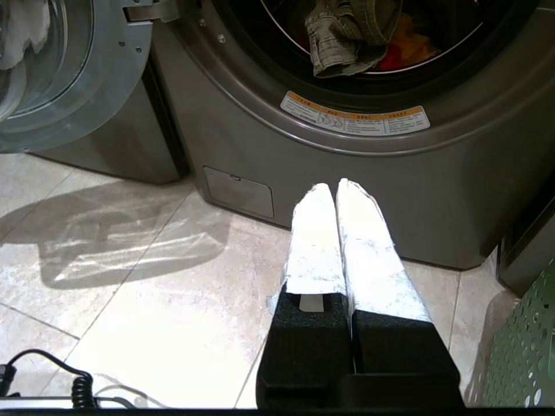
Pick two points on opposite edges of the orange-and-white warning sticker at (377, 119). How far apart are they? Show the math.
True span ≈ 23.8 cm
Edge pixels: (282, 108), (429, 125)
Span in the image = √((429 - 282)² + (125 - 108)²) = 148 px
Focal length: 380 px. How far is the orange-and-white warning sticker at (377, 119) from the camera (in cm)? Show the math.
Distance from the camera = focal length · true span / span in the image = 380 · 23.8 / 148 = 61.1 cm
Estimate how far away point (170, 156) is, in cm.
87.1
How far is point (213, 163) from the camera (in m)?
0.774
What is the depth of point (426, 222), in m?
0.702
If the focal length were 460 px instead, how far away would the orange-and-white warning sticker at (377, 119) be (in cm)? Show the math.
Distance from the camera = focal length · true span / span in the image = 460 · 23.8 / 148 = 74.0 cm
